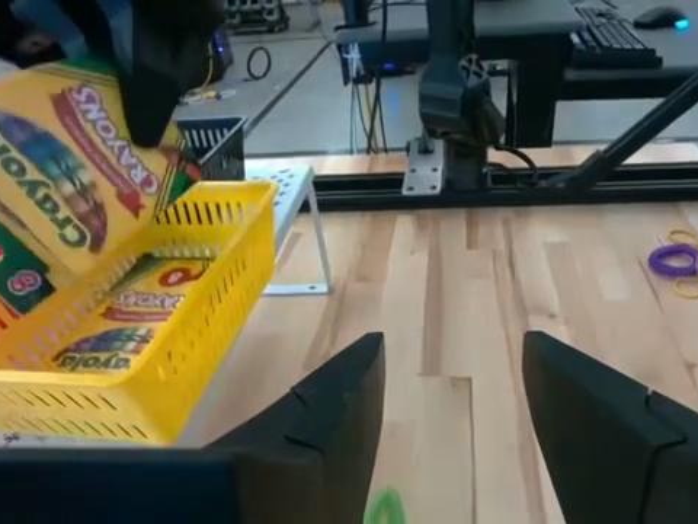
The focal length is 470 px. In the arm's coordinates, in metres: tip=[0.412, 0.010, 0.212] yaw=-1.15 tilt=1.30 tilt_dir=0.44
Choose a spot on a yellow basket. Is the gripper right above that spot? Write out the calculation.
Yellow basket: pixel (7, 392)
Where the gripper would land: below the picture
Offset right in the picture ≈ -0.164 m
Offset up in the picture ≈ 0.035 m
Picture right, in the arm's axes = (cos(yaw), sin(yaw)) = (cos(-1.15), sin(-1.15)) = (0.408, -0.913)
Picture up, in the arm's axes = (-sin(yaw), cos(yaw)) = (0.913, 0.408)
Move = offset right * picture right + offset up * picture up = -0.164 * (0.408, -0.913) + 0.035 * (0.913, 0.408) = (-0.035, 0.164) m
New position = tip + move = (0.412, 0.010) + (-0.035, 0.164) = (0.377, 0.174) m
Length of the move = sqrt((-0.035)^2 + 0.164^2) = 0.168 m
Lined up (within 0.02 m)? 0.168 >= 0.02, so no
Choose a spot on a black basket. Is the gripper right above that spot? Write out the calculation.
Black basket: pixel (217, 153)
Where the gripper would land: below the picture
Offset right in the picture ≈ -0.159 m
Offset up in the picture ≈ 0.253 m
Picture right, in the arm's axes = (cos(yaw), sin(yaw)) = (cos(-1.15), sin(-1.15)) = (0.408, -0.913)
Picture up, in the arm's axes = (-sin(yaw), cos(yaw)) = (0.913, 0.408)
Move = offset right * picture right + offset up * picture up = -0.159 * (0.408, -0.913) + 0.253 * (0.913, 0.408) = (0.166, 0.248) m
New position = tip + move = (0.412, 0.010) + (0.166, 0.248) = (0.578, 0.258) m
Length of the move = sqrt(0.166^2 + 0.248^2) = 0.298 m
Lined up (within 0.02 m)? 0.298 >= 0.02, so no
